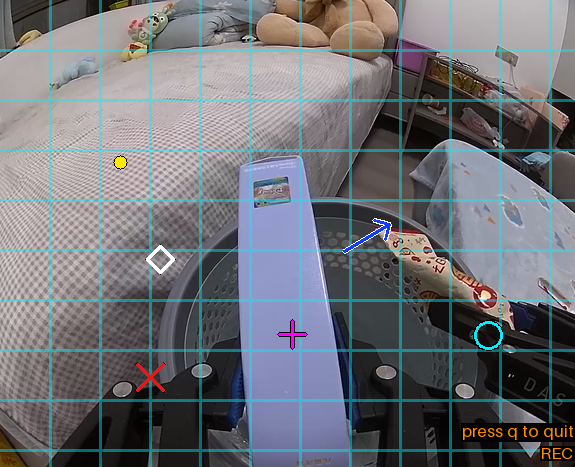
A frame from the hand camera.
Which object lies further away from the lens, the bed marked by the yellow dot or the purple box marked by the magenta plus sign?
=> bed
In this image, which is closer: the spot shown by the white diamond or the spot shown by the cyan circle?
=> spot shown by the cyan circle
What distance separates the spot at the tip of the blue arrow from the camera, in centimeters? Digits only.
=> 24.7
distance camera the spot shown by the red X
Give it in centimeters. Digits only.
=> 19.5
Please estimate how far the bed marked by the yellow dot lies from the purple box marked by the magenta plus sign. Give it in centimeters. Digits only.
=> 23.8
